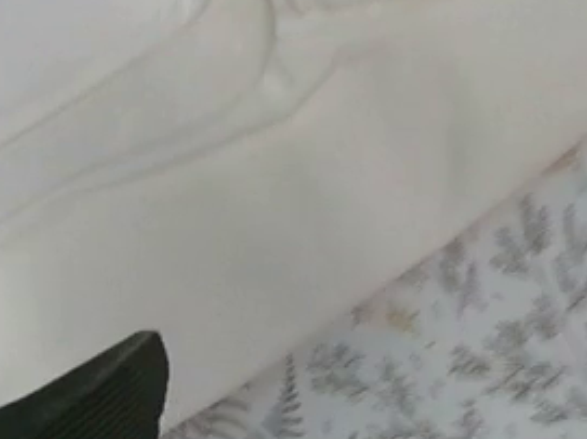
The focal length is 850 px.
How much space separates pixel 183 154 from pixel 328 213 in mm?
66

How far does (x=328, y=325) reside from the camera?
36.3 centimetres

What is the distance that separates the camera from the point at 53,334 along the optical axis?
0.365m

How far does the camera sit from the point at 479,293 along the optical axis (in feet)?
1.188

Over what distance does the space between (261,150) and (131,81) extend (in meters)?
0.062

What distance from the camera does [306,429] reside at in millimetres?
361

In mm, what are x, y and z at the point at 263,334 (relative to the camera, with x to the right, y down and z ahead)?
(-12, 49, 363)

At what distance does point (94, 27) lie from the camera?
370 millimetres

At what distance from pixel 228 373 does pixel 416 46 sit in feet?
0.530

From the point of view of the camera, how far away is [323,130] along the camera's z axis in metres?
0.366

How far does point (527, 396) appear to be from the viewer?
36.0cm

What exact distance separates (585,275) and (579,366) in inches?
1.57

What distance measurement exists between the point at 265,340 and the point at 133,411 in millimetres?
233

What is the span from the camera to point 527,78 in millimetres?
365

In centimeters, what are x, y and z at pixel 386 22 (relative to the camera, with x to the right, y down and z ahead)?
(4.1, -8.5, 36.8)

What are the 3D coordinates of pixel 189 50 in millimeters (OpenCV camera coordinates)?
(-43, -71, 369)

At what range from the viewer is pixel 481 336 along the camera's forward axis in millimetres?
361

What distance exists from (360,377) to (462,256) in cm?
6.8
